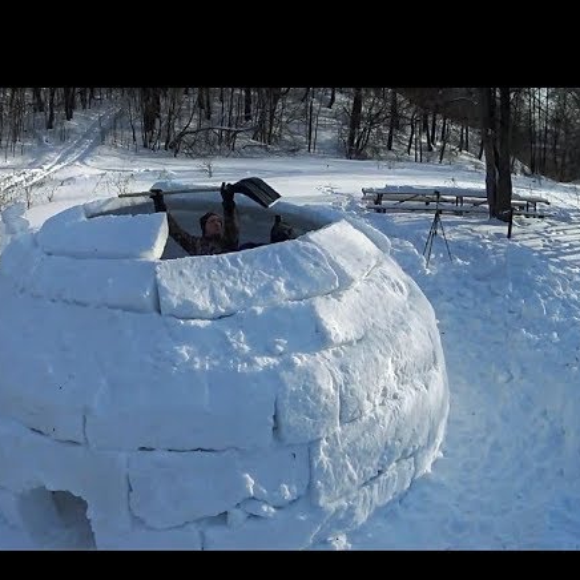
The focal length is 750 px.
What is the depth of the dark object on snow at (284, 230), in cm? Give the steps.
Endpoints: (278, 214), (277, 243)
True size ≈ 26.1 cm
Size in pixels = √((278 − 277)² + (243 − 214)²) = 29 px
Depth = focal length × true size ÷ size in pixels = 750 × 26.1 ÷ 29 = 675.0 cm
